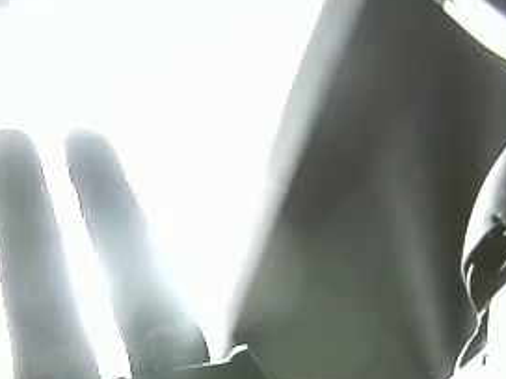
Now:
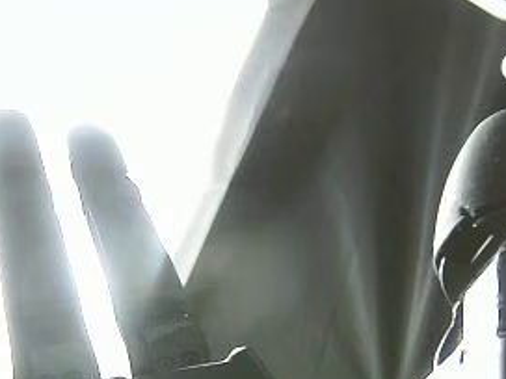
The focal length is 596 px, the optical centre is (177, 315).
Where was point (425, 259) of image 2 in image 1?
hidden
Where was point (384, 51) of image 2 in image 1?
[441, 37]
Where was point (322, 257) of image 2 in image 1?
[382, 256]
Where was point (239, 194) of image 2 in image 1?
[294, 193]
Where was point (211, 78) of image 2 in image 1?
[263, 75]
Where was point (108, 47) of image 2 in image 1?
[159, 47]
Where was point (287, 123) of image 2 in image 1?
[340, 119]
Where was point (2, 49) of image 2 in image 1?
[53, 55]
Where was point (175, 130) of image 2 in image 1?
[228, 131]
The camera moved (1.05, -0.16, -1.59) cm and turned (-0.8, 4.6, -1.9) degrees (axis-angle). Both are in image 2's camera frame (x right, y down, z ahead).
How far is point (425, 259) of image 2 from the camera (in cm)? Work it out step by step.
Match in image 1: hidden, so can't triangulate
Estimated depth ≈ 81.0 cm
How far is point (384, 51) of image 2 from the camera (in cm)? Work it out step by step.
Match in image 1: (441, 37)
Lens distortion: too large to triangulate
Estimated depth ≈ 67.0 cm
